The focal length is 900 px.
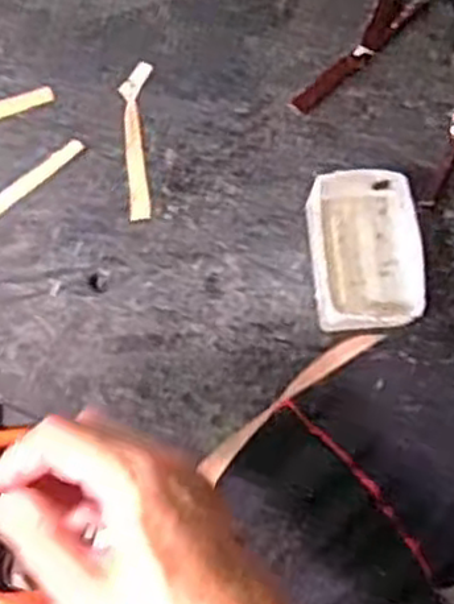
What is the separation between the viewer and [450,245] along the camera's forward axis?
63.4 cm

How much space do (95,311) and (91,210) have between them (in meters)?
0.074

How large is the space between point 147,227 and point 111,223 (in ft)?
0.083

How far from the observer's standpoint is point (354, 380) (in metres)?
0.519

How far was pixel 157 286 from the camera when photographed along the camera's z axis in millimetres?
626

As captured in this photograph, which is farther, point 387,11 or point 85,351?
point 387,11

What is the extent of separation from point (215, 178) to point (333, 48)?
0.140 metres

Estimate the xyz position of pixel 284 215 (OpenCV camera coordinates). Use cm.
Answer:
(4.1, -6.3, 64.3)

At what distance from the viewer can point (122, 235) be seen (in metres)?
0.632

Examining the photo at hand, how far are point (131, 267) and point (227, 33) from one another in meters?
0.202

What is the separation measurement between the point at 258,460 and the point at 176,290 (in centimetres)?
15.5

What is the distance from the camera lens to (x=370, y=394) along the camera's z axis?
513 mm

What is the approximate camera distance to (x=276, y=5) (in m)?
0.686

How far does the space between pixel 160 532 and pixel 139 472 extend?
0.084 feet

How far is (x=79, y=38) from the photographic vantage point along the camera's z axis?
0.671 m

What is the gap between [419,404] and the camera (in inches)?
20.01

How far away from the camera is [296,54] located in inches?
26.50

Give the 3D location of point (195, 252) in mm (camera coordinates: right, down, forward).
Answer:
(-22, -35, 633)

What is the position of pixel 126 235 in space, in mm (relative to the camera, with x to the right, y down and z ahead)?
(-71, -47, 631)
